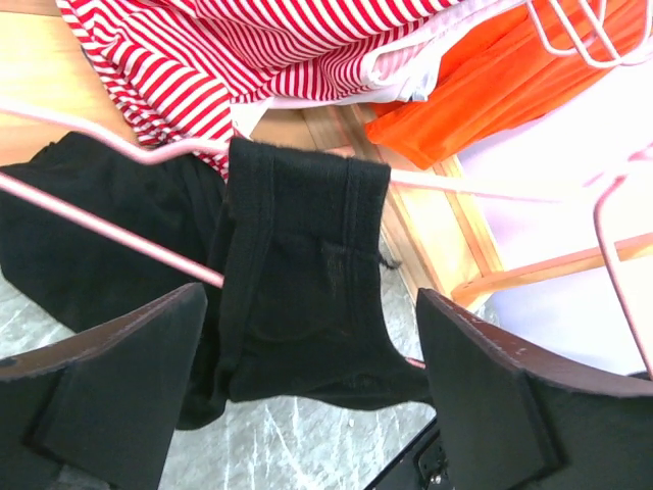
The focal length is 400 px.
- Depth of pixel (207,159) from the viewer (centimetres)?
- 35.9 cm
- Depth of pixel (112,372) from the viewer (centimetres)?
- 8.6 cm
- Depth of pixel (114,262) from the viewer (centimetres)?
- 33.1 cm
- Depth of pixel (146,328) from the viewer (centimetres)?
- 10.3 cm
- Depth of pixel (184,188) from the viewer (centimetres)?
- 35.6 cm
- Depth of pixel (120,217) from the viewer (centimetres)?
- 32.8 cm
